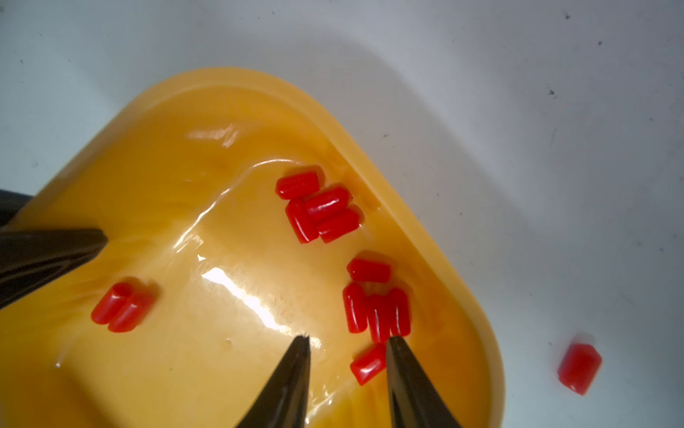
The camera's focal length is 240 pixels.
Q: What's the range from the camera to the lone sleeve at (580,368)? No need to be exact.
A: 5 inches
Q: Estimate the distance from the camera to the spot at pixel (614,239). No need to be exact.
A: 5 inches
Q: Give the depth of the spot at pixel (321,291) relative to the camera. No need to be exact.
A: 6 inches
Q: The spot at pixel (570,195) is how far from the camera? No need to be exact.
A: 5 inches
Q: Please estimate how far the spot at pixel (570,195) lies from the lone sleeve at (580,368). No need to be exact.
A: 4 inches
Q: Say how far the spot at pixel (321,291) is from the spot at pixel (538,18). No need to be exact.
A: 8 inches
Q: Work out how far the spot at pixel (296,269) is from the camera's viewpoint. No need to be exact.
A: 6 inches
